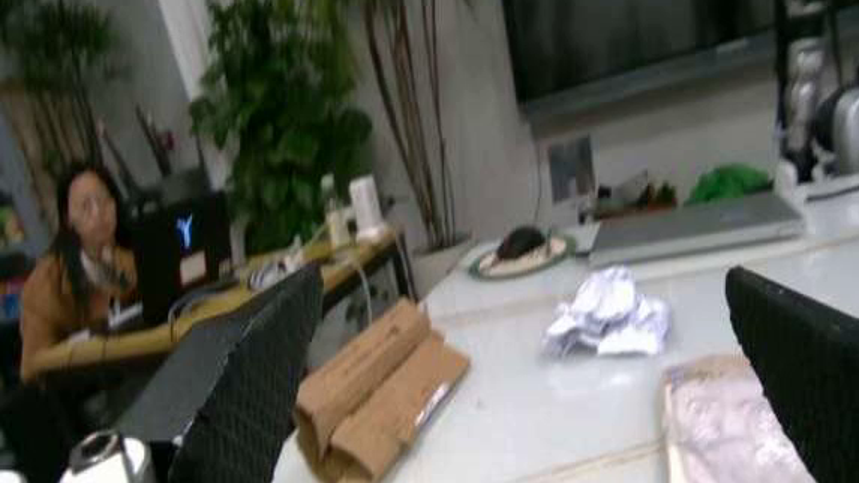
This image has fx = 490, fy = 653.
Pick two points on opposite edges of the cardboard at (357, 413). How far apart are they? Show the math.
Physical span ≈ 20.8 cm
Edge pixels: (309, 464), (435, 332)
Apparent span = √((435 - 309)² + (464 - 332)²) = 182 px
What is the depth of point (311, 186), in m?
2.565
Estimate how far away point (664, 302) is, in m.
0.580
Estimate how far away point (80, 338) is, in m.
1.548
